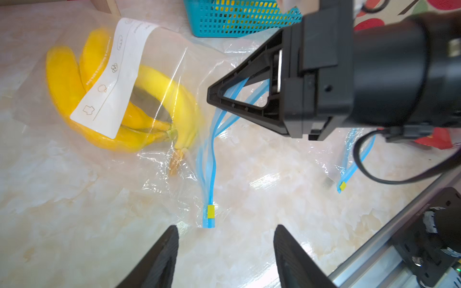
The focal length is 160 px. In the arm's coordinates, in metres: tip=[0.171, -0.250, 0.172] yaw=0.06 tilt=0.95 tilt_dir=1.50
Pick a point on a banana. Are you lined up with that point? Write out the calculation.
Banana: at (68, 92)
Going straight down, the gripper lands at: (209, 230)
Error right in the picture ≈ -0.172 m
Error up in the picture ≈ 0.132 m
Picture right, in the arm's axes = (cos(yaw), sin(yaw)) = (cos(0.06), sin(0.06)) = (0.998, 0.060)
Picture up, in the arm's axes = (-sin(yaw), cos(yaw)) = (-0.060, 0.998)
Move = error right × picture right + error up × picture up = -0.172 × (0.998, 0.060) + 0.132 × (-0.060, 0.998) = (-0.180, 0.121) m
Goal = tip + move = (0.171, -0.250) + (-0.180, 0.121) = (-0.009, -0.129) m
Distance to move = √((-0.180)² + 0.121²) = 0.217 m
Lined up (within 0.02 m)? 0.217 ≥ 0.02, so no
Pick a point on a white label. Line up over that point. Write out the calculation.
White label: at (98, 112)
Going straight down, the gripper lands at: (209, 230)
Error right in the picture ≈ -0.129 m
Error up in the picture ≈ 0.105 m
Picture right, in the arm's axes = (cos(yaw), sin(yaw)) = (cos(0.06), sin(0.06)) = (0.998, 0.060)
Picture up, in the arm's axes = (-sin(yaw), cos(yaw)) = (-0.060, 0.998)
Move = error right × picture right + error up × picture up = -0.129 × (0.998, 0.060) + 0.105 × (-0.060, 0.998) = (-0.135, 0.097) m
Goal = tip + move = (0.171, -0.250) + (-0.135, 0.097) = (0.036, -0.153) m
Distance to move = √((-0.135)² + 0.097²) = 0.166 m
Lined up already (within 0.02 m)? 0.166 ≥ 0.02, so no
